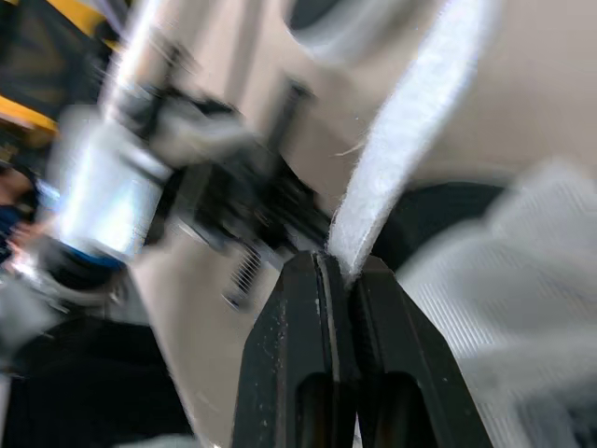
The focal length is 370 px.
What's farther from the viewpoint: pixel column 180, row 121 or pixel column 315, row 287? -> pixel column 180, row 121
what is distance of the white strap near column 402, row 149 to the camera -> 7.0 centimetres
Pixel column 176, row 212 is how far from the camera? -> 15.8 centimetres
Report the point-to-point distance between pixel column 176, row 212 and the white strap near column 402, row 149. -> 11.5 centimetres
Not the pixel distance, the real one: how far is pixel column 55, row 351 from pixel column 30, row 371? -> 1.9 centimetres
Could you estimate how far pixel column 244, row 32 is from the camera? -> 39.3 centimetres
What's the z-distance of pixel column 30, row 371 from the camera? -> 26.5 centimetres
